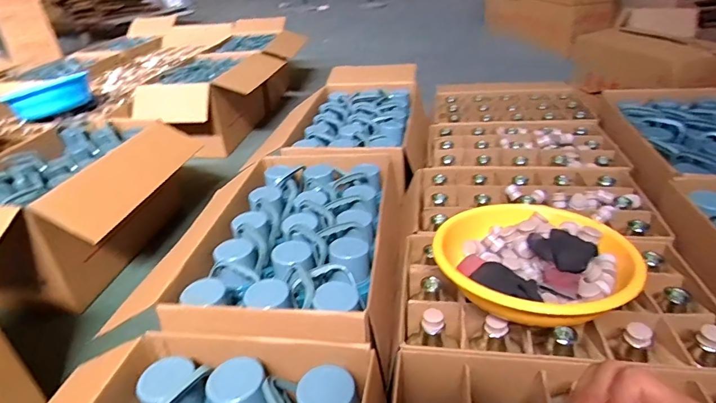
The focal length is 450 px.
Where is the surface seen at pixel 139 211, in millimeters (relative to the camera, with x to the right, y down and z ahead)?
(-792, 38, 1622)

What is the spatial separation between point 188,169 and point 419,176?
1084mm

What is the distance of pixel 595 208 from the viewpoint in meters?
1.110

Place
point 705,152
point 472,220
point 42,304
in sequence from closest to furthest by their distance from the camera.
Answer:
point 472,220, point 705,152, point 42,304

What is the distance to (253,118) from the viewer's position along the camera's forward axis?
102.63 inches

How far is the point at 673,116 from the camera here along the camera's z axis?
1.405m

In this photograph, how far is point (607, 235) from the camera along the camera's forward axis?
2.844 feet

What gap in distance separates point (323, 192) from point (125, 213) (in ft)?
2.384

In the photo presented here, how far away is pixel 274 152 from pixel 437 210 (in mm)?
569

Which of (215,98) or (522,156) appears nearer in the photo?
(522,156)

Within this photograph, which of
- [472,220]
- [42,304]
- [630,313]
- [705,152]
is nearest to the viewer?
[630,313]

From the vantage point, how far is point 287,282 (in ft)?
3.074

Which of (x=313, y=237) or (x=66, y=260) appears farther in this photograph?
(x=66, y=260)

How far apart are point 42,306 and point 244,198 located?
778 millimetres

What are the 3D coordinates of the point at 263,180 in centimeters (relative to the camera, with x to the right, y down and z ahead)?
(-28.2, -6.3, 132.7)

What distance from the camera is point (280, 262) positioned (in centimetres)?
97.4

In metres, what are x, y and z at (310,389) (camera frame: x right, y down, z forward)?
(-0.072, 0.284, 0.677)

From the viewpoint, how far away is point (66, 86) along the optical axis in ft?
6.587

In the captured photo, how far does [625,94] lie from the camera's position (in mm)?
1662

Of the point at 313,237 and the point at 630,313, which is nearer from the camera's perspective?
the point at 630,313

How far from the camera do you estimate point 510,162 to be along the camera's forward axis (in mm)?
1415

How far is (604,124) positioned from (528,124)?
277 mm

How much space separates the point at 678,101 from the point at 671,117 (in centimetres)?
31.5
